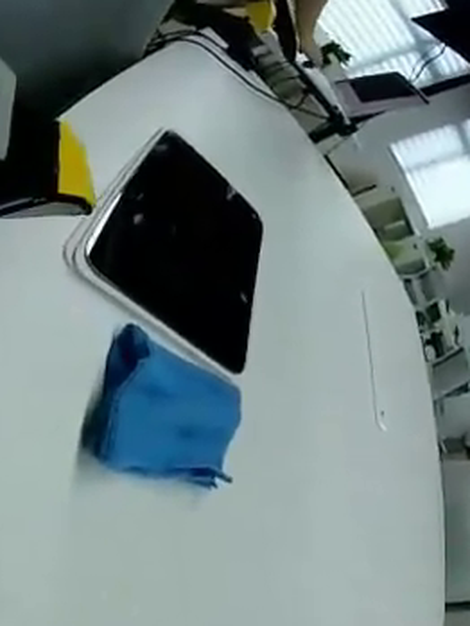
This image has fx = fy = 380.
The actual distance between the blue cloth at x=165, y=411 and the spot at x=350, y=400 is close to 36.0 cm.
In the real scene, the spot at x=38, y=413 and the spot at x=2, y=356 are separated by 3.4 cm, point to point.
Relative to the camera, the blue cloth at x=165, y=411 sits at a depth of 20.2 cm.
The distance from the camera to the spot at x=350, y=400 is 49.4 cm.
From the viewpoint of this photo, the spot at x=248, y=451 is 27.9 cm away.
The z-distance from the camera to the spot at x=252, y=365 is 32.5 cm.
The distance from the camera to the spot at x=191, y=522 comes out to 20.8 cm.
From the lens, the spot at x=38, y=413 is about 16.3 cm away.
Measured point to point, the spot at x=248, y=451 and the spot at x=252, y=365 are 7.7 cm apart.
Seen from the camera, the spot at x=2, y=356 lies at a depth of 15.9 cm.
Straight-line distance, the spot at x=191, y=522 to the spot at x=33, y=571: 10.9 cm.
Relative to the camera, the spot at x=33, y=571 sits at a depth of 12.3 cm.
